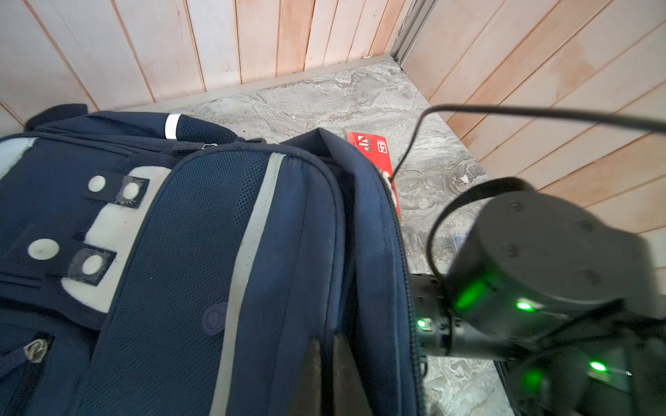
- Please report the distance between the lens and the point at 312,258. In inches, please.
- About 4.5 inches
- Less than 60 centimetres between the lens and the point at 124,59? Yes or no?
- Yes
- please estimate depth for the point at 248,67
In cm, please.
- About 41.2 centimetres
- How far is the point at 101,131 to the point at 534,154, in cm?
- About 72.7 centimetres
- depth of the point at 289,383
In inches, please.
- About 3.8 inches
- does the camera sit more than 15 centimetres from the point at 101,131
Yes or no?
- Yes
